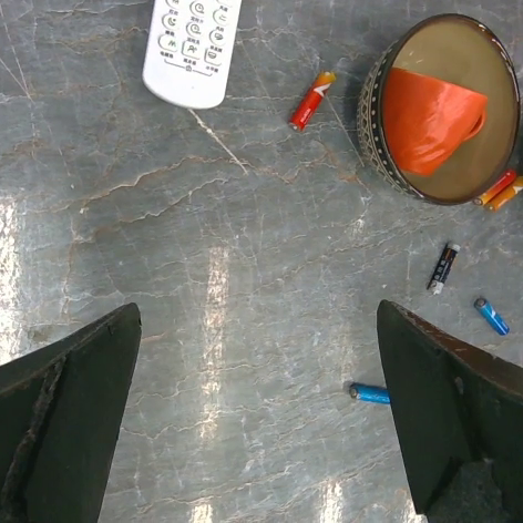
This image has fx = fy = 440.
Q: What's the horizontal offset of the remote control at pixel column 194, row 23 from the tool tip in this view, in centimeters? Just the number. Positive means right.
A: -3.4
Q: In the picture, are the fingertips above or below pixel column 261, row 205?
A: below
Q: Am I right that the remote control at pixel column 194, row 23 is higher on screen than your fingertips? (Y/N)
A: Y
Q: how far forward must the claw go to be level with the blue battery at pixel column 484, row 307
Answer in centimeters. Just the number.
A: 12.2
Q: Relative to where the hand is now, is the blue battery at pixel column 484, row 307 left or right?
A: right
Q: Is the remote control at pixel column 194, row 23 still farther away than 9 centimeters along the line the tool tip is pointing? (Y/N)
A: Y
